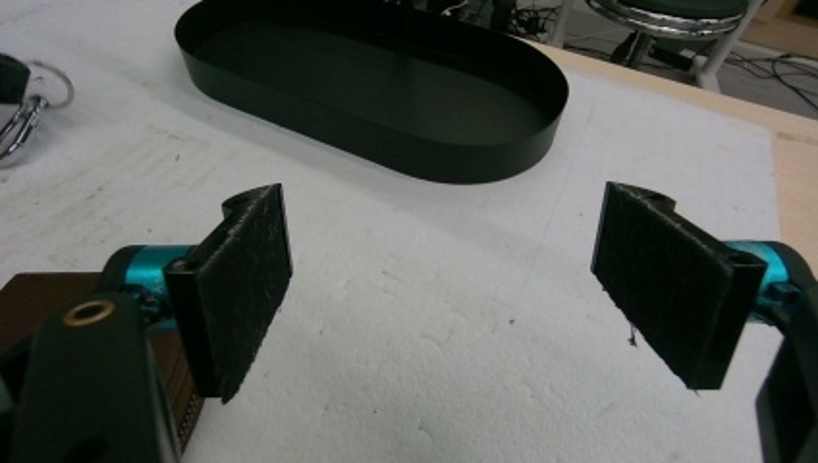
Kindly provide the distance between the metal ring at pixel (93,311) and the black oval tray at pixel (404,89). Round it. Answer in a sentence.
The estimated distance from the black oval tray at pixel (404,89) to the metal ring at pixel (93,311) is 28 cm.

